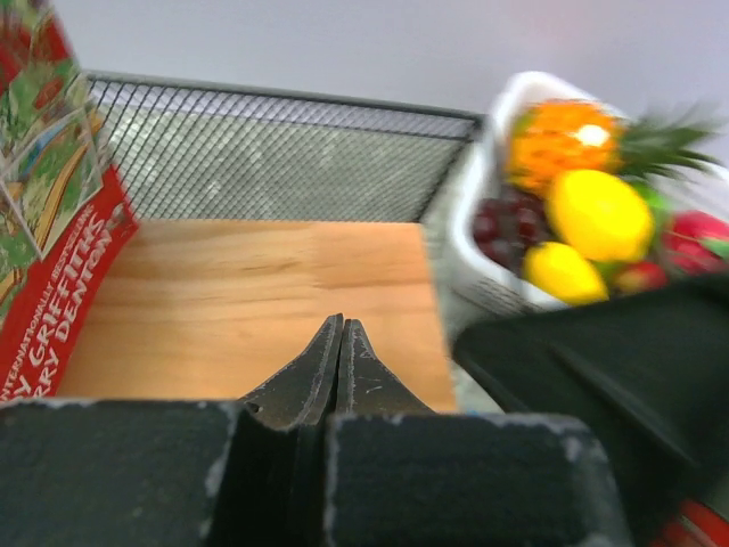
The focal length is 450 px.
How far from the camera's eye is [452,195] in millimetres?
496

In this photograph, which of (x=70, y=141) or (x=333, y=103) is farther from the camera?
(x=333, y=103)

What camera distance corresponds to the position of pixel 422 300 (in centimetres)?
23.4

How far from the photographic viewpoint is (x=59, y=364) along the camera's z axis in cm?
17.5

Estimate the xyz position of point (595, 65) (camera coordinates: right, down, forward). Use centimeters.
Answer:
(23.9, -21.7, 45.4)

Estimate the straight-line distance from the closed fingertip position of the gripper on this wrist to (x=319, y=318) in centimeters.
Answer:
6.9

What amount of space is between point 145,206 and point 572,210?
1.231 ft

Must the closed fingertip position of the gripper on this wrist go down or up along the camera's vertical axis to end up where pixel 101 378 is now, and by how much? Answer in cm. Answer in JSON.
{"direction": "down", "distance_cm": 2.5}

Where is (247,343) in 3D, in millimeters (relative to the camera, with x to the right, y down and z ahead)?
(-52, 31, 203)

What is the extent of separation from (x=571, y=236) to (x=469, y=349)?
0.900 feet

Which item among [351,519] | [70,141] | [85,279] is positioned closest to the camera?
[351,519]

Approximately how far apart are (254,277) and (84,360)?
0.261 feet

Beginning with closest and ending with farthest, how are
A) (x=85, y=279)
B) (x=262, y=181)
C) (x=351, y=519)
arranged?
1. (x=351, y=519)
2. (x=85, y=279)
3. (x=262, y=181)

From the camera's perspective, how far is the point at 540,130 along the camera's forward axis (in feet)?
1.350

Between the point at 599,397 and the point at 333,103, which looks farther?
the point at 333,103

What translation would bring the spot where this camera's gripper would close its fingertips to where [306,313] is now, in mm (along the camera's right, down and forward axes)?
(-21, 0, 66)

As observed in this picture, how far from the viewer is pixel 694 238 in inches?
17.01

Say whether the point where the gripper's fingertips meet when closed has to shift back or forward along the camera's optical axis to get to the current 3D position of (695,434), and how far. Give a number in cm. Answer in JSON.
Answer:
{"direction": "back", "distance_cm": 5.1}

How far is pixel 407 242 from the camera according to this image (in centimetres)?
24.8

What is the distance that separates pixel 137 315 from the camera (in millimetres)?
197

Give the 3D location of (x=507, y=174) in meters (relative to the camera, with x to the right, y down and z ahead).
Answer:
(0.144, -0.101, 0.443)

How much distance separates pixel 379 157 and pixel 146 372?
37.0 centimetres

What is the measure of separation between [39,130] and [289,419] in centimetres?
13.5

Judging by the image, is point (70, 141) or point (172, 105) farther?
point (172, 105)

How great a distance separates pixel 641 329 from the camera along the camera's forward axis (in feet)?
0.382

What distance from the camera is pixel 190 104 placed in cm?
46.3

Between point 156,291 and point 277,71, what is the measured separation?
0.312 metres
